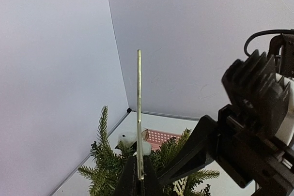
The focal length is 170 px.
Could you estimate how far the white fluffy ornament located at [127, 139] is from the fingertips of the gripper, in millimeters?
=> That's about 191 millimeters.
